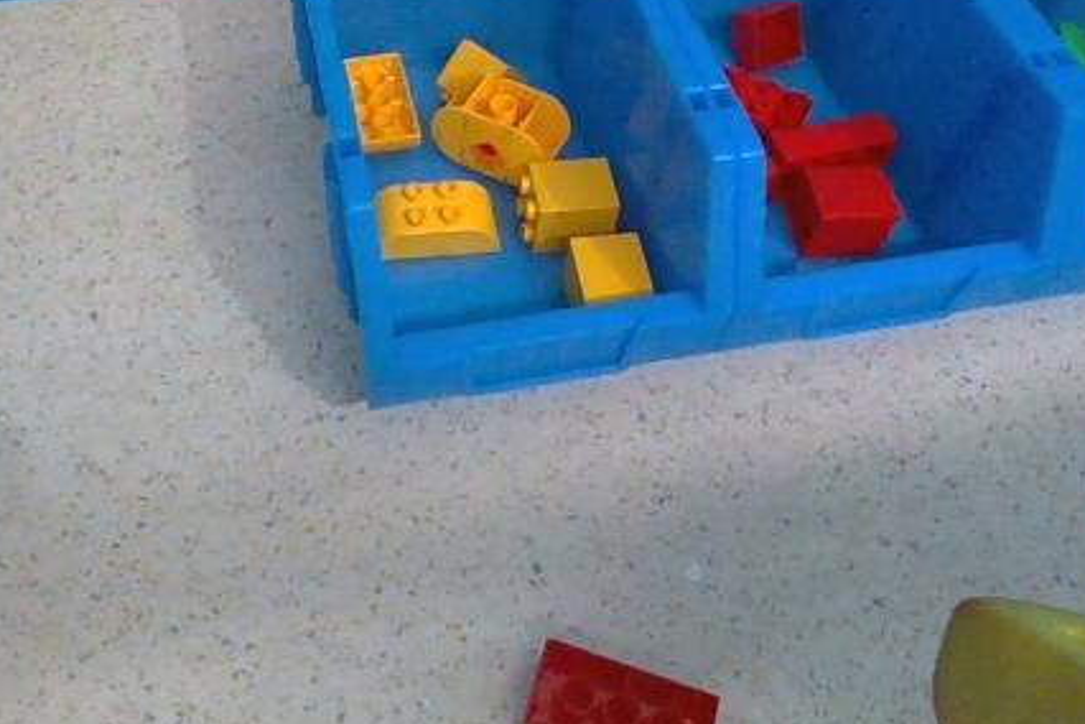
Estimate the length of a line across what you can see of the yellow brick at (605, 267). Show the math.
Actual span: about 3.7 cm
Edge pixels: (563, 273), (646, 263)
Span in the image = sqrt((646 - 563)^2 + (273 - 263)^2) = 84 px
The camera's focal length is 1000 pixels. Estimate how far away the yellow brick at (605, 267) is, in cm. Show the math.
Depth = focal length * actual span / span in the image = 1000 * 3.7 / 84 = 44.0 cm
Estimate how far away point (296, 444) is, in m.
0.430
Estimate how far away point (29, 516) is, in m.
0.409
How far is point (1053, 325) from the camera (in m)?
0.472
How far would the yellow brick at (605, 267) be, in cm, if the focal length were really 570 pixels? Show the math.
Depth = focal length * actual span / span in the image = 570 * 3.7 / 84 = 25.1 cm
